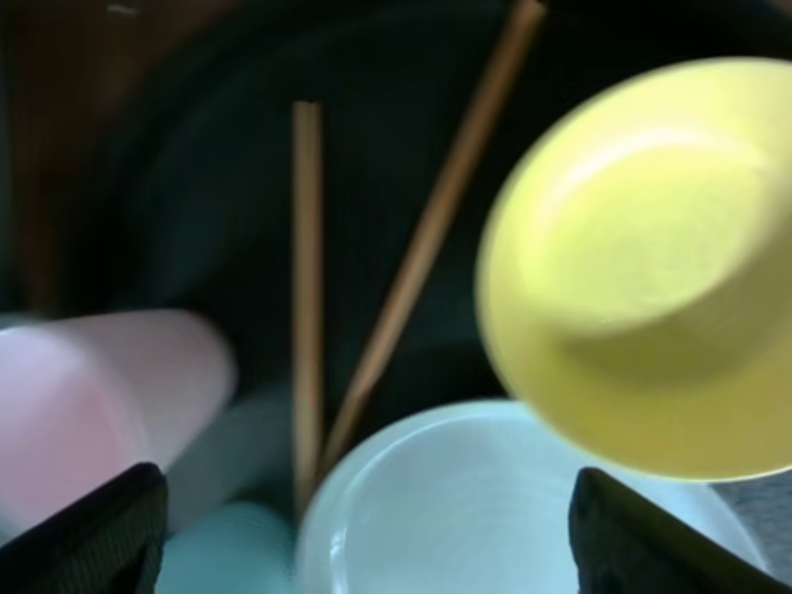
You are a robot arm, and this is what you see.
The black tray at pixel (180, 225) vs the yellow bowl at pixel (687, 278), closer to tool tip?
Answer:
The yellow bowl.
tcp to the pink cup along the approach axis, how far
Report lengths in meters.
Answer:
About 0.08 metres.
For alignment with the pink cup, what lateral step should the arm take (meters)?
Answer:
Left: 0.09 metres.
